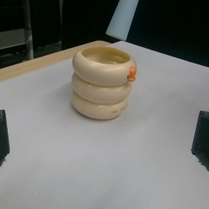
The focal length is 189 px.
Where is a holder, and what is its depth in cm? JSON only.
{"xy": [102, 82], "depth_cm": 27.4}
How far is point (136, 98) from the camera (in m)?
0.387
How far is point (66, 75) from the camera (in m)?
0.447
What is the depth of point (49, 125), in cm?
30.1
